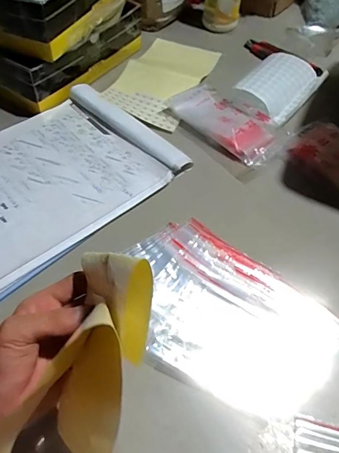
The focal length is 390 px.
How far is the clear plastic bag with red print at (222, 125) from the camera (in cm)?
54.2
